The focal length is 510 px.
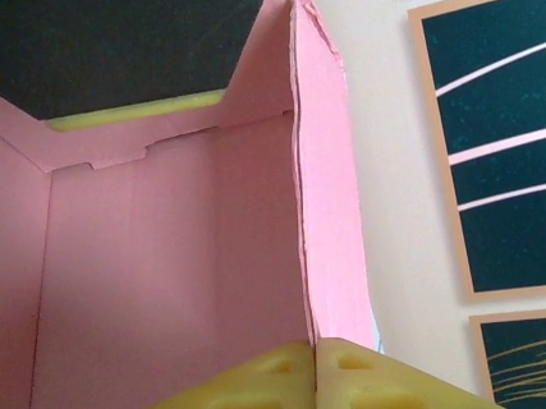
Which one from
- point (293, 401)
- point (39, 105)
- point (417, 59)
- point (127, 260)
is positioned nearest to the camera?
point (293, 401)

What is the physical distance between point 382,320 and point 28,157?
513 mm

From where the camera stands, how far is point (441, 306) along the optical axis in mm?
581

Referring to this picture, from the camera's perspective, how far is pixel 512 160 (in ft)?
1.608

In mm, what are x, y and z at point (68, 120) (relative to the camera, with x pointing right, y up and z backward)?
(-39, 16, -97)

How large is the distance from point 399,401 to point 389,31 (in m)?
0.451

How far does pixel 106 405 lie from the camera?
15.4 centimetres

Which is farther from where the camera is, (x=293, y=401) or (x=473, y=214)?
(x=473, y=214)

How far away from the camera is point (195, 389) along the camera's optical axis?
7.4 cm

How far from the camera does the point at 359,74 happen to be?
1.616 ft

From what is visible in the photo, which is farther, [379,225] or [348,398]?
[379,225]

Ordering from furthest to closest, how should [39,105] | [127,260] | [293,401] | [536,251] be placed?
[536,251], [127,260], [39,105], [293,401]

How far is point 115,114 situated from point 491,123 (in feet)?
1.502

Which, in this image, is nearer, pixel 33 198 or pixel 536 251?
pixel 33 198

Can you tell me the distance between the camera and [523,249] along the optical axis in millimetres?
527

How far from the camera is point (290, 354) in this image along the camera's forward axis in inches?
3.30

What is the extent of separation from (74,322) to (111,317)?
0.039 feet

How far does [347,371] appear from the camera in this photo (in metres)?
0.078

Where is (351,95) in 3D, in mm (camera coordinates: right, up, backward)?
(79, 111, -503)

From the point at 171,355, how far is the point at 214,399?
8.5 cm

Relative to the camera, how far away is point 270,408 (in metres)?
0.073

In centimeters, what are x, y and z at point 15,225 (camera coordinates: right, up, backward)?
(-7.7, -0.6, -15.7)

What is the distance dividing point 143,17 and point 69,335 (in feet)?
0.380
